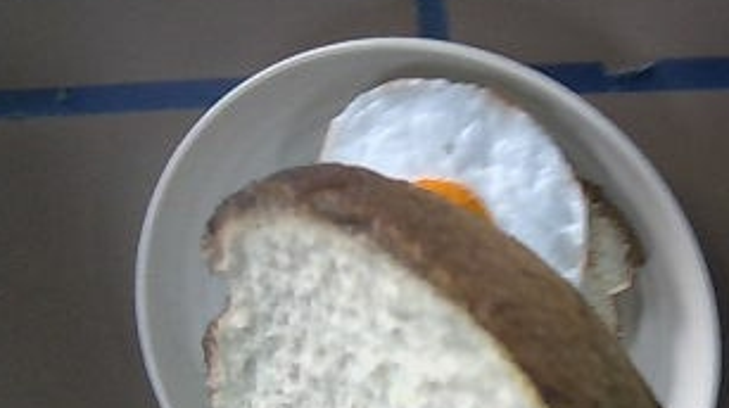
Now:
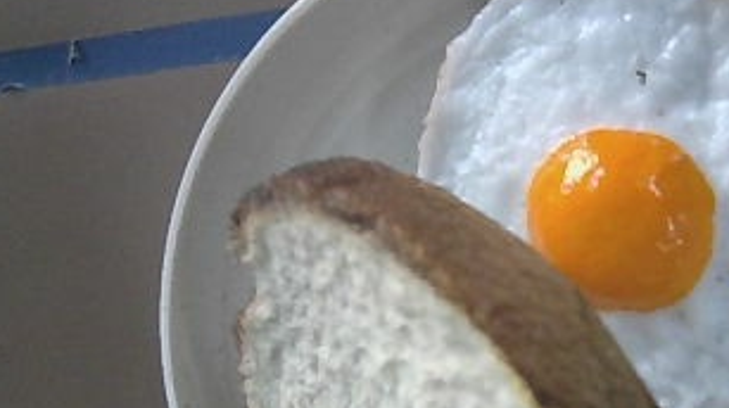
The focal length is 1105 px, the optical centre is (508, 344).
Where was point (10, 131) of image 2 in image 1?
[12, 147]
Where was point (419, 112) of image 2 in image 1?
[309, 158]
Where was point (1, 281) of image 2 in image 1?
[0, 252]
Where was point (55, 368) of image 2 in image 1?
[42, 315]
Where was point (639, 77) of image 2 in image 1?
[447, 149]
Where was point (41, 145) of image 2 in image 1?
[36, 158]
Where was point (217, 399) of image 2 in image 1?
[172, 339]
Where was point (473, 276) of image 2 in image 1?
moved
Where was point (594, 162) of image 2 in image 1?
hidden
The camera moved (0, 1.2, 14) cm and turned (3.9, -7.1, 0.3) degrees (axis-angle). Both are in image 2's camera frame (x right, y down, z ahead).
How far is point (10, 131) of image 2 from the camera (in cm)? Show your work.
Same point in image 1: (12, 147)
Lens distortion: small
With the camera's turn undone = (12, 147) rotated by (-3.9, 7.1, -0.3) degrees = (172, 233)
Parallax in x = 172 - 10 = 162 px
Pixels from centre = 172 - 508 = -336 px
Depth = (focal length * move right - pixels from centre * move ahead) / parallax = (1105 * 0 - (-336) * 14) / 162 = (0 - (-4704)) / 162 = 4704 / 162 = 29.0 cm
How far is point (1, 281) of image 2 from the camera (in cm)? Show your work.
Same point in image 1: (0, 252)
Lens distortion: small
With the camera's turn undone = (0, 252) rotated by (-3.9, 7.1, -0.3) degrees = (159, 332)
Parallax in x = 159 - 1 = 158 px
Pixels from centre = 159 - 508 = -349 px
Depth = (focal length * move right - pixels from centre * move ahead) / parallax = (1105 * 0 - (-349) * 14) / 158 = (0 - (-4886)) / 158 = 4886 / 158 = 30.9 cm
